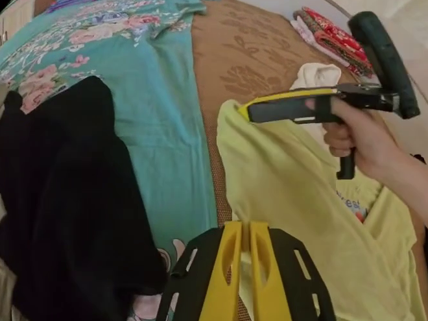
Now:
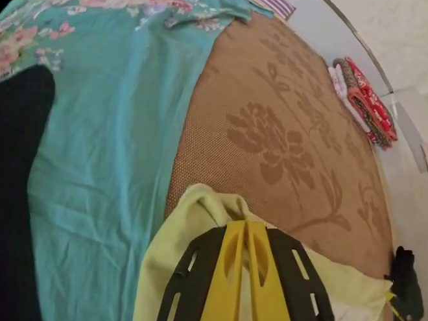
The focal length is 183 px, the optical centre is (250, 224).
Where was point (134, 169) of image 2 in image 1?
[180, 112]
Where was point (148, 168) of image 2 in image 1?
[187, 110]
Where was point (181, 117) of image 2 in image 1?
[194, 84]
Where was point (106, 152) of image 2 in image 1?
[160, 107]
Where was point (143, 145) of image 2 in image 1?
[180, 101]
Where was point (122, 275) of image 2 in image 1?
[190, 159]
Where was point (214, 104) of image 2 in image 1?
[210, 73]
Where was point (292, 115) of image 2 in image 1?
[267, 66]
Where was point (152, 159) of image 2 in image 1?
[187, 106]
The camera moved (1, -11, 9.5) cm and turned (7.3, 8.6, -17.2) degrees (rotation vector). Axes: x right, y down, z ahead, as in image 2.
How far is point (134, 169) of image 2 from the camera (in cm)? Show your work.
Same point in image 1: (180, 112)
Lens distortion: too large to triangulate
Depth by eye ≈ 12.6 cm
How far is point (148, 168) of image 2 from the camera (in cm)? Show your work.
Same point in image 1: (187, 110)
Lens distortion: too large to triangulate
Depth by eye ≈ 13.5 cm
